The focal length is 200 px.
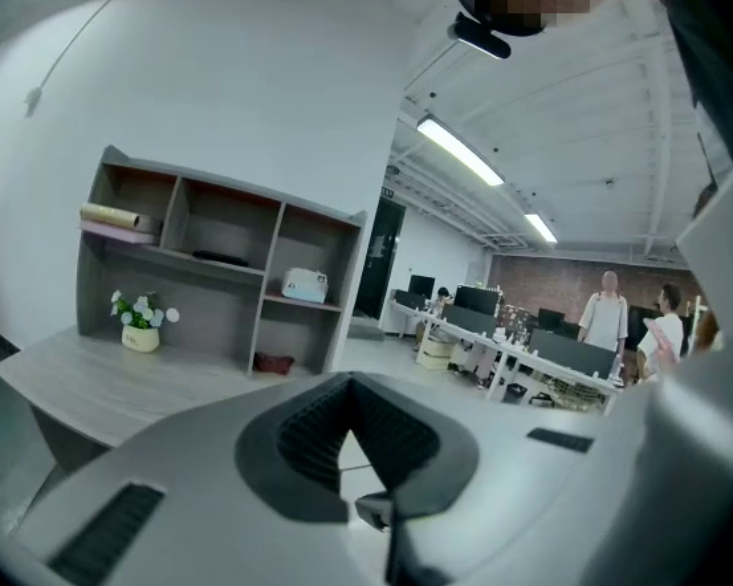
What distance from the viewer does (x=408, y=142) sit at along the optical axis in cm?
201.6

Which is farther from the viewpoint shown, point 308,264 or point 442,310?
point 442,310

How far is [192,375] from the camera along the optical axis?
42.0cm

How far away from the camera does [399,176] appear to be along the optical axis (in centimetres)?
291.7

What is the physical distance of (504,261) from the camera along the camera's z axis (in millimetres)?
4672

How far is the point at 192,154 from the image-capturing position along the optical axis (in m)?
0.404

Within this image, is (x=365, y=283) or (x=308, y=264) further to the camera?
(x=365, y=283)

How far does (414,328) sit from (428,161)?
312.1 cm

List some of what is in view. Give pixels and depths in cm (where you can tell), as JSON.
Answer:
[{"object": "desk", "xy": [96, 385]}, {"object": "flower pot", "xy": [141, 333]}, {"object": "white box", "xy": [305, 288], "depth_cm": 58.3}]

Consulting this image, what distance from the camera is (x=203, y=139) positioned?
406 mm

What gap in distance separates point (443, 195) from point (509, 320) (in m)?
2.315

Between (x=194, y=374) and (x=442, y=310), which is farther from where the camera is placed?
(x=442, y=310)

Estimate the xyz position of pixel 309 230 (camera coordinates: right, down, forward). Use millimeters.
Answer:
(-194, -215, 639)

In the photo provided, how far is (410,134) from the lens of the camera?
1.873 m

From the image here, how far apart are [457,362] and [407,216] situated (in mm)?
2847

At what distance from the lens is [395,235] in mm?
3710

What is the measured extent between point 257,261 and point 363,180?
1.607ft

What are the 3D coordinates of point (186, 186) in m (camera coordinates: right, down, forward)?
(-0.496, -0.292, 0.377)
